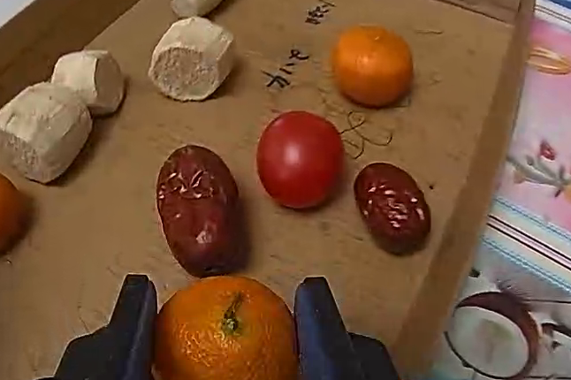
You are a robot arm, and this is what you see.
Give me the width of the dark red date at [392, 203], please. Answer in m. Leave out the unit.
0.021
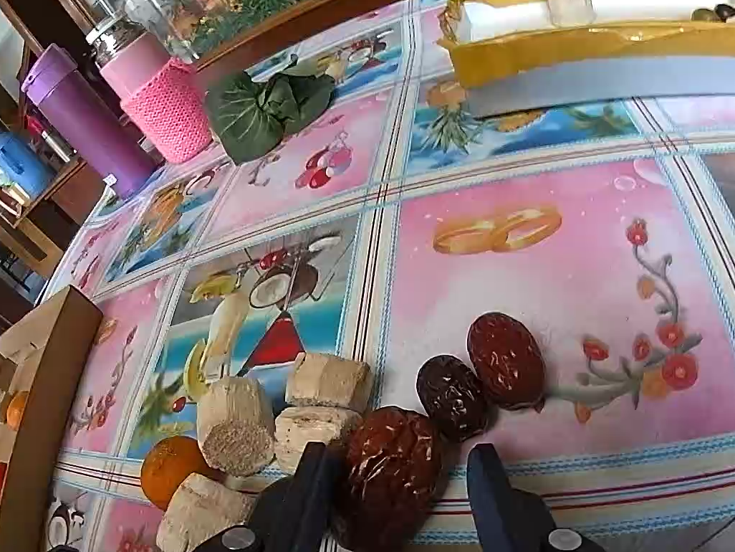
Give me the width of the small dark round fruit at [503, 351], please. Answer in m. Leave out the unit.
0.019
